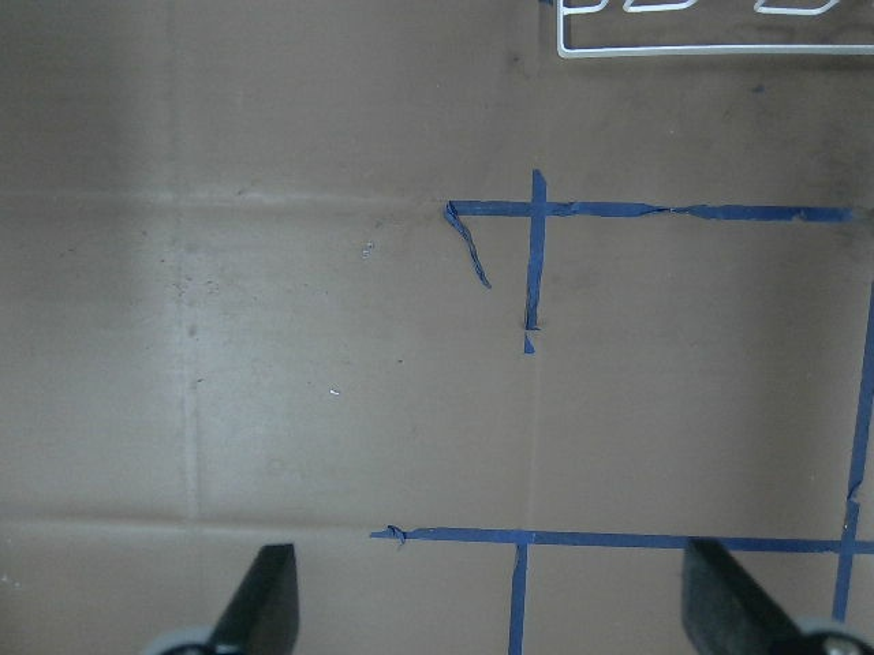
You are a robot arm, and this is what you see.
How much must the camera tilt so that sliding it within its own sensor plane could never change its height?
9°
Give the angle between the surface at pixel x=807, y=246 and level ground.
0°
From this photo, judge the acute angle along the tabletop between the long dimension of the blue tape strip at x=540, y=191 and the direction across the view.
88°
